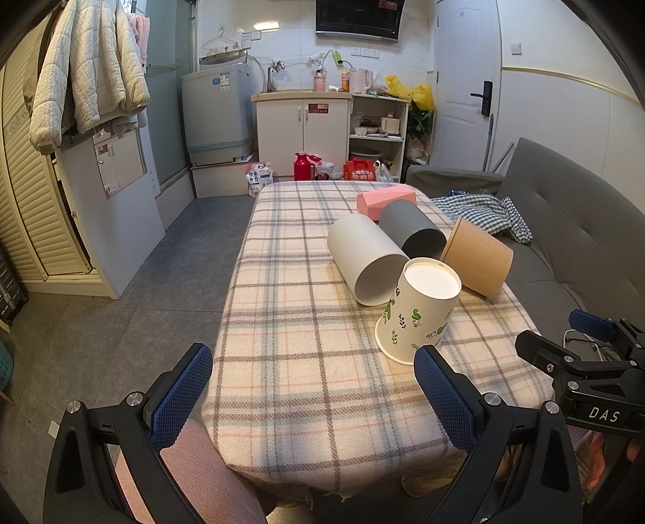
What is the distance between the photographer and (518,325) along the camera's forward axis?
0.245 metres

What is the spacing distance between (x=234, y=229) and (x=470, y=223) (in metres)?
1.391

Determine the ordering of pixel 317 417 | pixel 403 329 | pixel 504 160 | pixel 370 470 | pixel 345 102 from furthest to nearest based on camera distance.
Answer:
pixel 345 102 > pixel 504 160 > pixel 403 329 > pixel 317 417 > pixel 370 470

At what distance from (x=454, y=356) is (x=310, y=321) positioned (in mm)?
157

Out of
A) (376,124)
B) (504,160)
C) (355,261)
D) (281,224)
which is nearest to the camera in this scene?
(355,261)

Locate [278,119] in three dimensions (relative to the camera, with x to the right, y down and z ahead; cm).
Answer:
(-33.0, -110.0, 168.1)

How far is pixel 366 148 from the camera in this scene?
2.007 metres

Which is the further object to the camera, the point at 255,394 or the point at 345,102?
the point at 345,102

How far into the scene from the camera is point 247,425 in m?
0.162

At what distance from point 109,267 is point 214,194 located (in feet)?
3.910

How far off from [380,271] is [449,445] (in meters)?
0.198

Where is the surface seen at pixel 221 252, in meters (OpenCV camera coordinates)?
(-0.536, -0.053, 1.253)

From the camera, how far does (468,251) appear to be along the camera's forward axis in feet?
0.863

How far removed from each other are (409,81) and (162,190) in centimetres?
226.9

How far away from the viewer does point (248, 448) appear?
0.146 m

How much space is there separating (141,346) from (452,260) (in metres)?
1.030

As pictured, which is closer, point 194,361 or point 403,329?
point 194,361

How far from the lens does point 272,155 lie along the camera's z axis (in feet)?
6.074

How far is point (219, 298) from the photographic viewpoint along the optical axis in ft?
3.225

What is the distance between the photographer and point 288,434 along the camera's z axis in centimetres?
15.9

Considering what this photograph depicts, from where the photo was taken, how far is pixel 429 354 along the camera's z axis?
9.4cm

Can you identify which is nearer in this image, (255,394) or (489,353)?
(255,394)

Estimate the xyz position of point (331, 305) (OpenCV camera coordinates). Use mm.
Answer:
(10, 48, 275)
